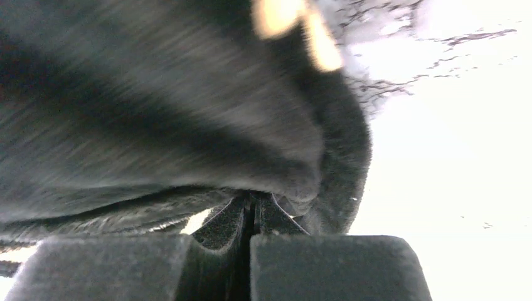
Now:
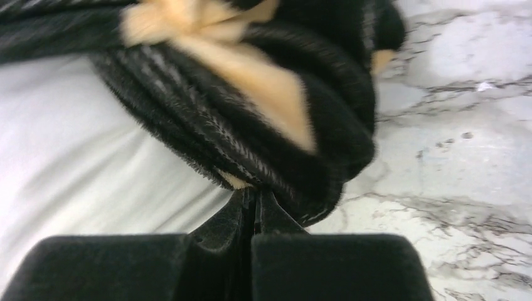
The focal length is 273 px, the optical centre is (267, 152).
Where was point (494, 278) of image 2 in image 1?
out of view
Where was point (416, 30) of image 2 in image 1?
out of view
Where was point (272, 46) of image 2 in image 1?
out of view
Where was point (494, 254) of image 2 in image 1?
out of view
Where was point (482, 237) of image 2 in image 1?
out of view
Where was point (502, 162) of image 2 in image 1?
out of view
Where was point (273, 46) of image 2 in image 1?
out of view
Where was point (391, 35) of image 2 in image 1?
out of view
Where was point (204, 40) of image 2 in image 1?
out of view
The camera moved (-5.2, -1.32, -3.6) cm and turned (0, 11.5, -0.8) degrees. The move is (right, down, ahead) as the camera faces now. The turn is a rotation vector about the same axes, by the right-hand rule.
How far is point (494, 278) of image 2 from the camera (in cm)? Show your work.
In image 1: out of view, so can't triangulate
Depth ≈ 24.1 cm
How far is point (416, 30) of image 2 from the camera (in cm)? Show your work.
In image 1: out of view, so can't triangulate
Depth ≈ 19.1 cm
